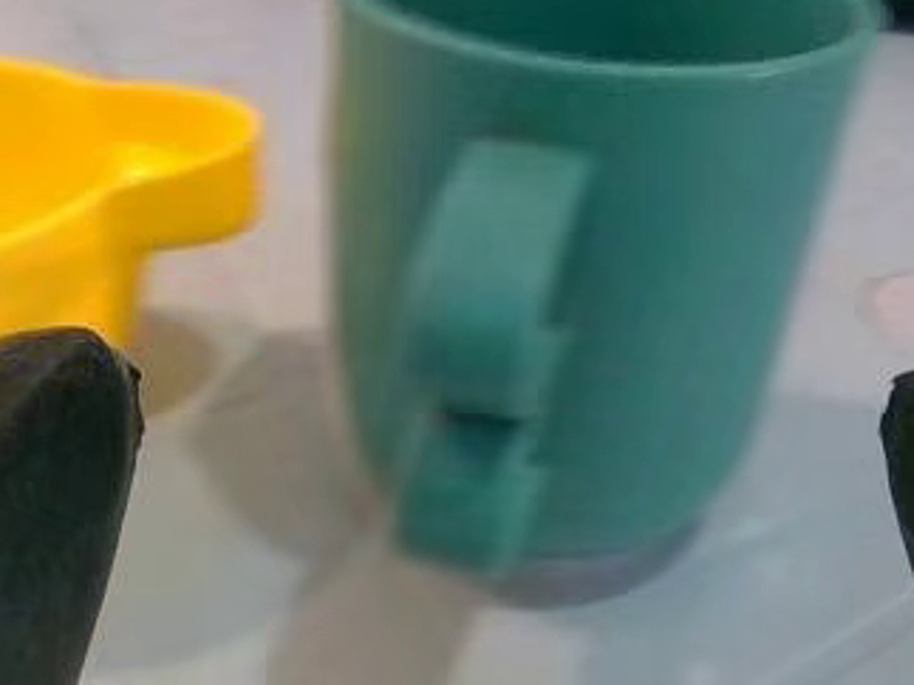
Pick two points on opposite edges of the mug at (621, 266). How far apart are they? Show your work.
Actual size ≈ 6.7 cm
Endpoints: (327, 229), (793, 288)
Apparent size = sqrt((793 - 327)^2 + (288 - 229)^2) = 470 px
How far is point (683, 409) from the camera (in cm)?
16.4
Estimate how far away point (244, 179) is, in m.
0.20
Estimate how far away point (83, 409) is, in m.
0.09
